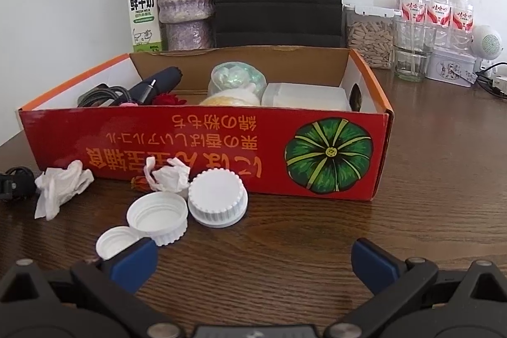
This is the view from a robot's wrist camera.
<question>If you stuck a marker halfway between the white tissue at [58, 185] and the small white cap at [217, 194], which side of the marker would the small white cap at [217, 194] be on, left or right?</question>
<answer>right</answer>
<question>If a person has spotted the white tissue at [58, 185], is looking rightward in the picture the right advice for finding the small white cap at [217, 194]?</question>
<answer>yes</answer>
